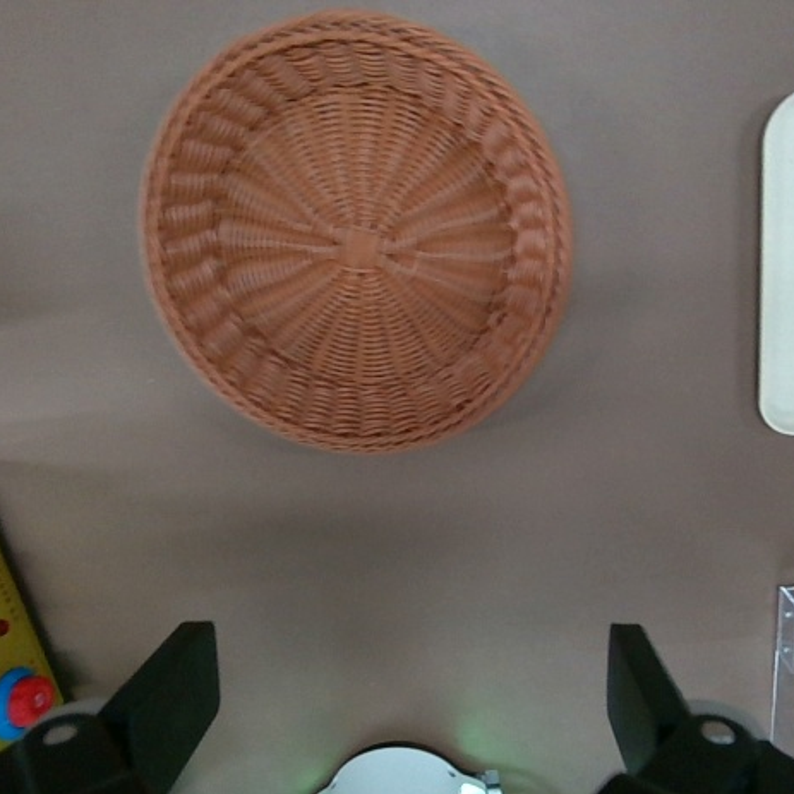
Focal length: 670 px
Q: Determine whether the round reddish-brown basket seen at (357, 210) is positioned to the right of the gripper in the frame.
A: No
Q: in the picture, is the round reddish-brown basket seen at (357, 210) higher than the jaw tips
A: Yes
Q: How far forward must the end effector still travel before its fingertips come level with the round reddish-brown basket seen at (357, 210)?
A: About 34.8 centimetres
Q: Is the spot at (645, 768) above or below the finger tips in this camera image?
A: Below
